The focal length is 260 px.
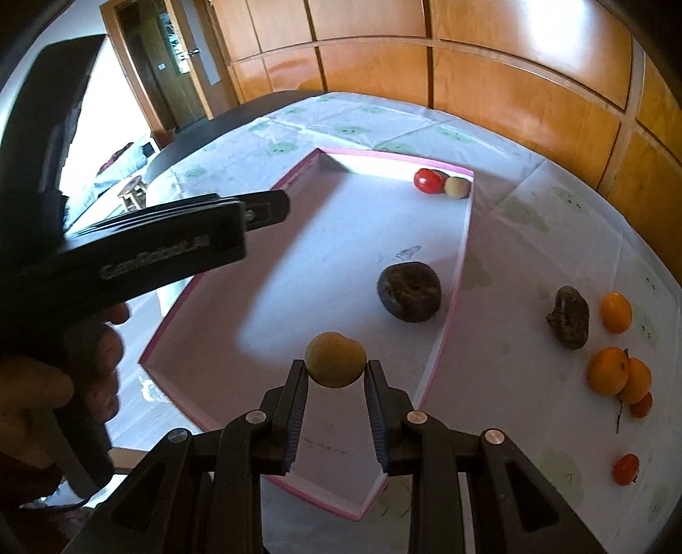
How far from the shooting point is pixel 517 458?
51 millimetres

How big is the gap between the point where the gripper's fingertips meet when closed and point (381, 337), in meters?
0.05

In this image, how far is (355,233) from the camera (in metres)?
0.22

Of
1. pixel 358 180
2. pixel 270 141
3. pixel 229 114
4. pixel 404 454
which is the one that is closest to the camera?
pixel 404 454

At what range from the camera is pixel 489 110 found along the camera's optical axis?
1.046 ft

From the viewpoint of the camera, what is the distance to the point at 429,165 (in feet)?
0.77

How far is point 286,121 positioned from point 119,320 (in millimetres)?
513

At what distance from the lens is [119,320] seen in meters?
0.09

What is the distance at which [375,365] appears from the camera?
0.350ft

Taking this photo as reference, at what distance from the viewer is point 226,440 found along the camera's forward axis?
0.06 metres

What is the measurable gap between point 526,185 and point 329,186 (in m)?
0.25

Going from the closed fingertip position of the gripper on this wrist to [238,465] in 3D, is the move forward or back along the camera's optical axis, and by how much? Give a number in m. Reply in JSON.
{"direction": "back", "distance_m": 0.074}

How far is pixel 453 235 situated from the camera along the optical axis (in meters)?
0.21

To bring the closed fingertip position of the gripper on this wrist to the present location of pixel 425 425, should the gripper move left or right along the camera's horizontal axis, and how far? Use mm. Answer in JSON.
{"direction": "right", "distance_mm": 27}

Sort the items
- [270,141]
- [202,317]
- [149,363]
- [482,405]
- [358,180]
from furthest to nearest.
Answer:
[270,141] → [358,180] → [202,317] → [149,363] → [482,405]

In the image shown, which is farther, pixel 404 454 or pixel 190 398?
pixel 190 398

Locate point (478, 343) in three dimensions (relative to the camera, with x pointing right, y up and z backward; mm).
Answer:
(98, -32, -158)

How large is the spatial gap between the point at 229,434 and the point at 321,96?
721 mm

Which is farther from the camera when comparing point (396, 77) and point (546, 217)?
point (396, 77)

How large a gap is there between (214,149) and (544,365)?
0.61 m

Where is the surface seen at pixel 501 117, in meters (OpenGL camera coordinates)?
(0.293, 0.317, -0.310)

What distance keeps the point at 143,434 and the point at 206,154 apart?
0.93m

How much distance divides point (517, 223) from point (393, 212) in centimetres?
13.1

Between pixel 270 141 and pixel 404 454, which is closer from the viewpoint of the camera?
pixel 404 454

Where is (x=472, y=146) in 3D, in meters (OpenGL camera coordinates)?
(0.198, 0.218, -0.296)

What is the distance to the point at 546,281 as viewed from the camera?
0.17m

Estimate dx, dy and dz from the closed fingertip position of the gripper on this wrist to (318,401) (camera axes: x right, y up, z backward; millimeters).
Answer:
(-12, -28, -25)
